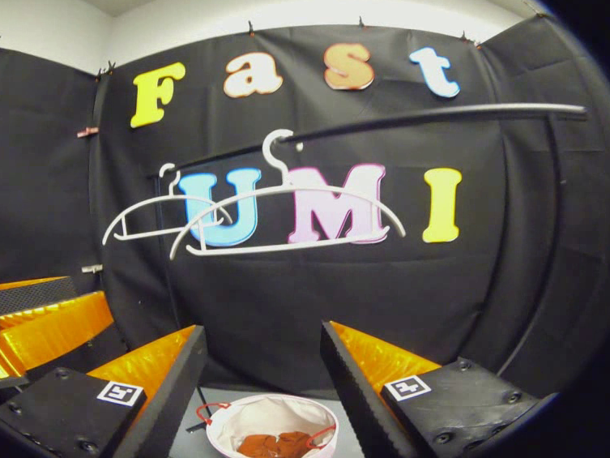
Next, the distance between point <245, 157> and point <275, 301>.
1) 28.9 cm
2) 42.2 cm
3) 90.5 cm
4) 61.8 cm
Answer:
4)
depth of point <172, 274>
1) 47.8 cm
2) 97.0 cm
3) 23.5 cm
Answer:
2)
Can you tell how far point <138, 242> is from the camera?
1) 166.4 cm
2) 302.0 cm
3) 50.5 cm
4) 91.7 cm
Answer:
4)
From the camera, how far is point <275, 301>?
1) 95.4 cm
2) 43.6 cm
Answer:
1)
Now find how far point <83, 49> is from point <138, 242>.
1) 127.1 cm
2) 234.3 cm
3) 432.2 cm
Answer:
1)
